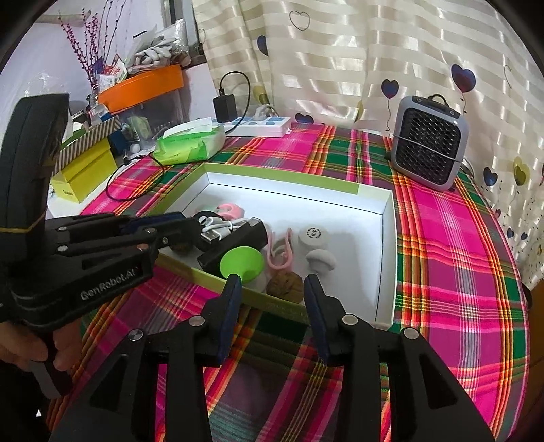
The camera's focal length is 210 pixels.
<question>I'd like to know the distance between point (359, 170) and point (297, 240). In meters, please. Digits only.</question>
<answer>0.177</answer>
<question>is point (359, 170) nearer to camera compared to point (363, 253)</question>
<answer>no</answer>
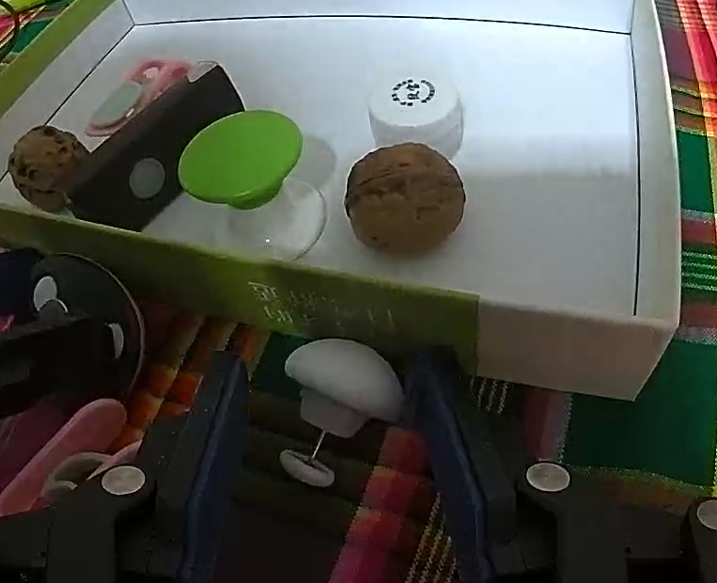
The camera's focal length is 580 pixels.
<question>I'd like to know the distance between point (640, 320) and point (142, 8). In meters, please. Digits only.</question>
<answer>0.265</answer>
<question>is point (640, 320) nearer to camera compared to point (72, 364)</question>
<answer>yes</answer>
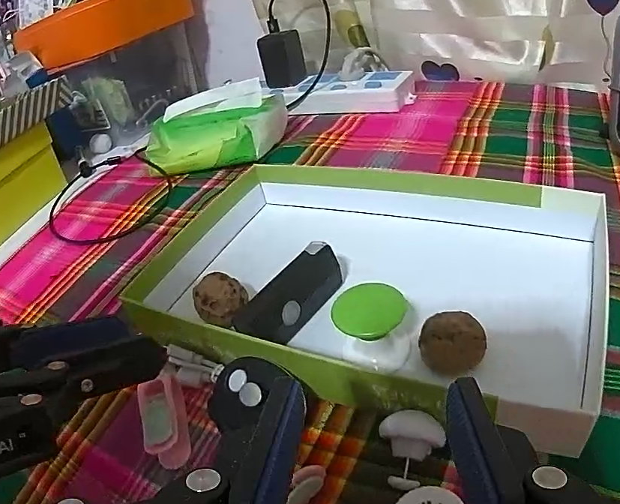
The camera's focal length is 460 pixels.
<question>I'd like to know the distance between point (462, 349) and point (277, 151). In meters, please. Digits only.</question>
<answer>0.307</answer>
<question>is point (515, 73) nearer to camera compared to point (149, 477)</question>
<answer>no</answer>
